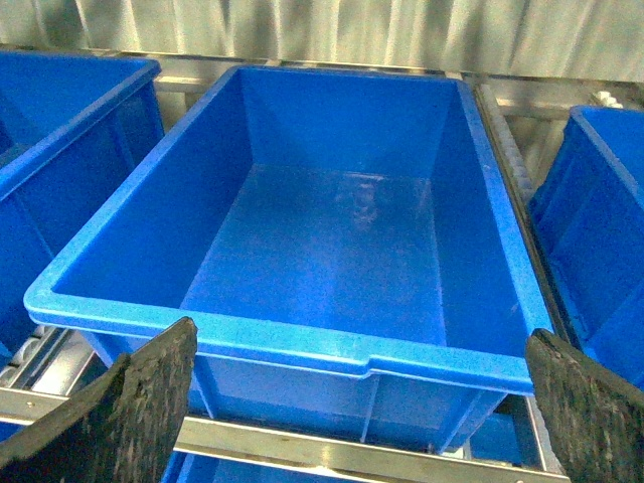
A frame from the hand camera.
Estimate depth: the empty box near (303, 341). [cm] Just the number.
23.9
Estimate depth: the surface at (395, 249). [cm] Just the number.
56.9
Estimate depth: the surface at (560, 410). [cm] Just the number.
8.6
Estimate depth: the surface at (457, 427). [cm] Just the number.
30.2
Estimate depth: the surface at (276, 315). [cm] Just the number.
47.7
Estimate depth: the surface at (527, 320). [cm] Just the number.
26.1
